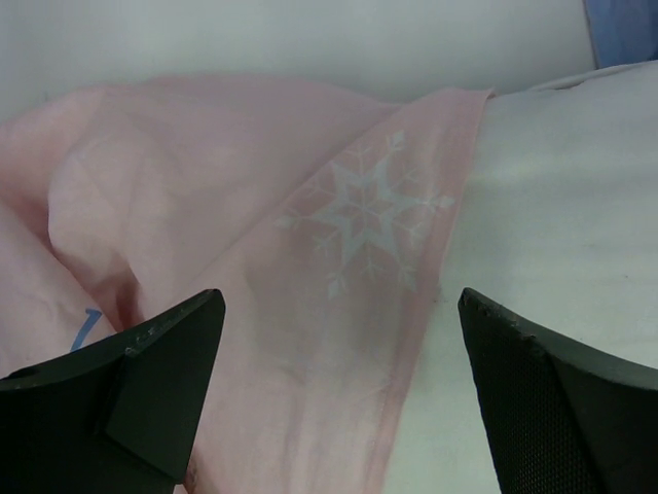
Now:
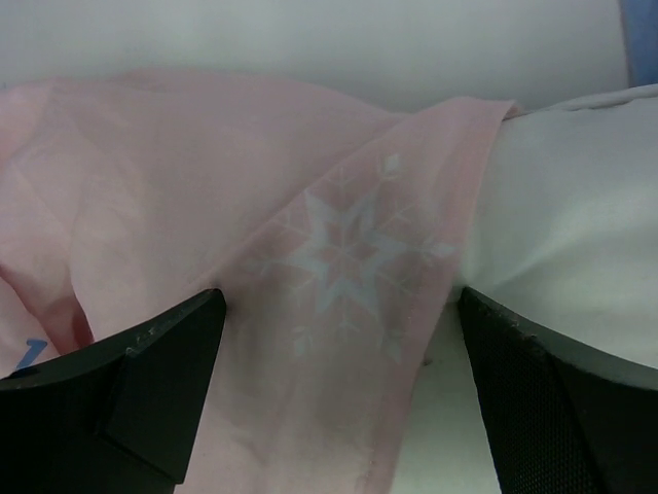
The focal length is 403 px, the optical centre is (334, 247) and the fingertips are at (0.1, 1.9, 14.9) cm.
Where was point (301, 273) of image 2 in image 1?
[328, 227]
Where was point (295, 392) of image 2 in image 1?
[326, 325]
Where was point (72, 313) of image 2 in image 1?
[116, 291]
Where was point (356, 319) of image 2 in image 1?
[379, 261]
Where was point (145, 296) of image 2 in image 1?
[195, 258]
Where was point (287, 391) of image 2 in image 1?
[319, 325]
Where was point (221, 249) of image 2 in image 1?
[257, 216]
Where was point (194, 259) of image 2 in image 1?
[237, 223]
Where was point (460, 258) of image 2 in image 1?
[459, 207]
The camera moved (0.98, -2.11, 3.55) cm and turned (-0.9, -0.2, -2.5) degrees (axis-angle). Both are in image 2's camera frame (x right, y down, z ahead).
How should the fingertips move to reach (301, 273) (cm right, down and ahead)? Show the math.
Same point in image 1: (328, 227)
Lens distortion: small
Corrected for the turn = (328, 227) rotated by (0.9, 0.2, 2.5) degrees = (330, 220)
Shift in y = 220 - 273 = -53 px
Pixels from centre = 220 - 247 = -27 px
Depth = (focal length · move down - pixels from centre · move ahead) / shift = (403 · (-2.11) - (-27) · 3.55) / (-53) = (-850.33 - (-95.85)) / (-53) = -754.48 / (-53) = 14.2 cm
Right of the camera = (x - centre x) · depth / focal length = (301 - 334) · 14.2 / 403 = -1.2 cm
Down from the camera = (y - centre y) · depth / focal length = (273 - 247) · 14.2 / 403 = 0.9 cm
From the fingertips = (right, down, depth) - fingertips = (-1.2, 0.9, 14.2) - (0.1, 1.9, 14.9) = (-1.3, -1.0, -0.7) cm
Between the fingers? maybe
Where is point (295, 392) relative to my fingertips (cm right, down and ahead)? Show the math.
Same point in image 1: (326, 325)
Lens distortion: small
Corrected for the turn = (326, 325) rotated by (0.9, 0.2, 2.5) degrees = (324, 318)
Shift in y = 318 - 392 = -74 px
Pixels from centre = 318 - 247 = 71 px
Depth = (focal length · move down - pixels from centre · move ahead) / shift = (403 · (-2.11) - 71 · 3.55) / (-74) = (-850.33 - 252.05) / (-74) = -1102.38 / (-74) = 14.9 cm
Right of the camera = (x - centre x) · depth / focal length = (295 - 334) · 14.9 / 403 = -1.4 cm
Down from the camera = (y - centre y) · depth / focal length = (392 - 247) · 14.9 / 403 = 5.4 cm
From the fingertips = (right, down, depth) - fingertips = (-1.4, 5.4, 14.9) - (0.1, 1.9, 14.9) = (-1.5, 3.5, 0.0) cm
Between the fingers? no
